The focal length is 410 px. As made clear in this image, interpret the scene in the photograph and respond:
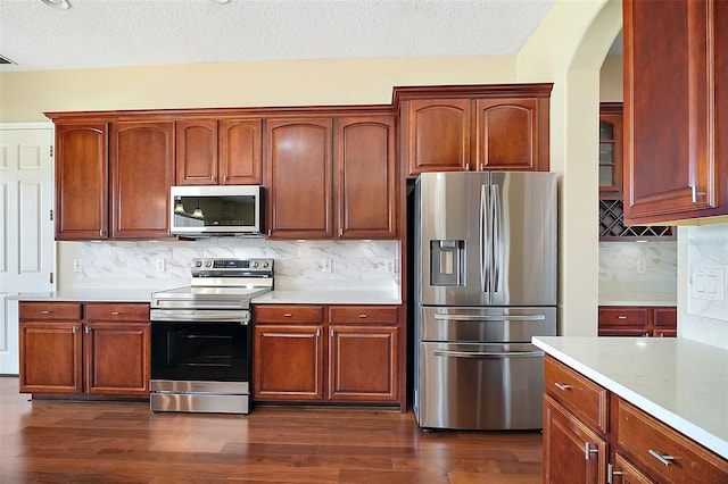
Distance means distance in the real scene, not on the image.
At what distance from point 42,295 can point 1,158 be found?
1.57 meters

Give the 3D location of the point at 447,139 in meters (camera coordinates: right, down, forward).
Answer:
(0.59, -0.73, 2.88)

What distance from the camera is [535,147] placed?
2.86 m

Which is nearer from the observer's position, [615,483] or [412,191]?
[615,483]

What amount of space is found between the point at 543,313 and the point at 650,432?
168 cm

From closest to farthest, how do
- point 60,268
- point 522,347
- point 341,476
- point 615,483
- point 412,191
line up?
point 615,483
point 341,476
point 522,347
point 412,191
point 60,268

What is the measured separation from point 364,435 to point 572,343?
1602mm

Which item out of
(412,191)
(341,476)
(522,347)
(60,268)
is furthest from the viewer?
(60,268)

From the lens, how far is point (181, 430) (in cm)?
274

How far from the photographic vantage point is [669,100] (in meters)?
1.26

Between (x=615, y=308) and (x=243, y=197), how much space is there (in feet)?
9.65

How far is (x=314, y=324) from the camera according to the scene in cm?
302

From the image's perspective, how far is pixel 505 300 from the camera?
8.65 ft

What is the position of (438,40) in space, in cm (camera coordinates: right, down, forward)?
(61, -165, 333)

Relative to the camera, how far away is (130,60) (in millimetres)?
3627

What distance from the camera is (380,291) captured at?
3549 millimetres

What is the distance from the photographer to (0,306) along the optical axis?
379 centimetres

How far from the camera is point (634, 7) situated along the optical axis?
4.72 feet

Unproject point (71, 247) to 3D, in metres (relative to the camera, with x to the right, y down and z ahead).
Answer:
(-2.71, 0.05, 3.77)

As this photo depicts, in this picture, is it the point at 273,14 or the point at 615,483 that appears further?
the point at 273,14

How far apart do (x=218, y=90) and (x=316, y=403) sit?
2.84 m

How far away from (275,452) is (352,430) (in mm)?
535

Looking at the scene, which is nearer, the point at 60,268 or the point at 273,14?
the point at 273,14
